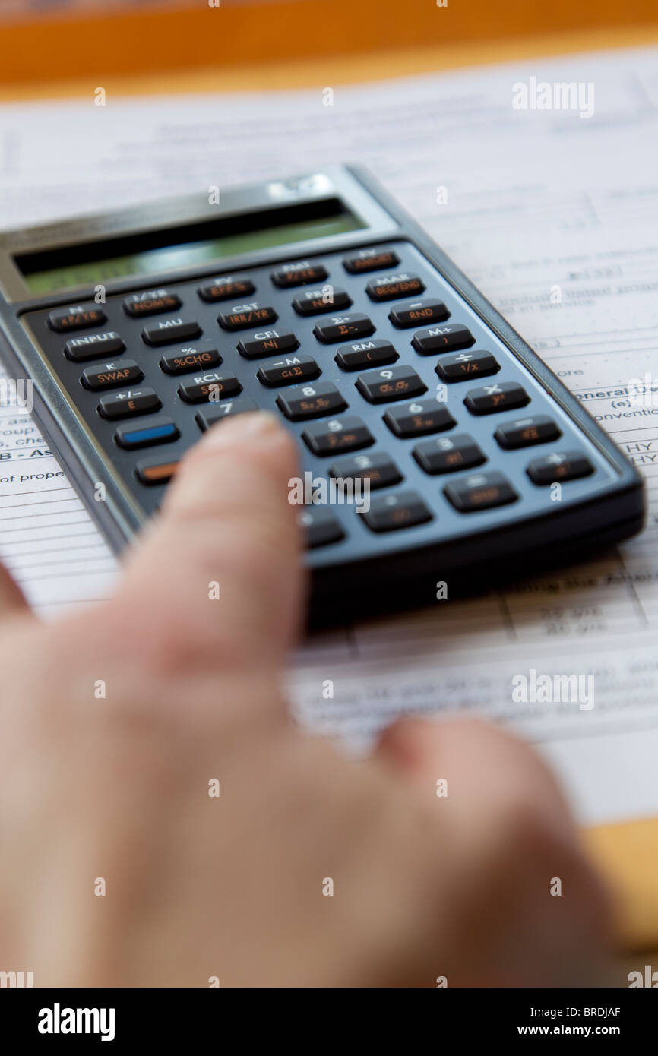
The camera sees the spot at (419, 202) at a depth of 38 centimeters.
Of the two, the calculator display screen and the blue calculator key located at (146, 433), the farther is the calculator display screen.
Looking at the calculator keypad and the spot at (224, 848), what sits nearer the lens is the spot at (224, 848).
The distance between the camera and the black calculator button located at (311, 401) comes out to 28 centimeters.
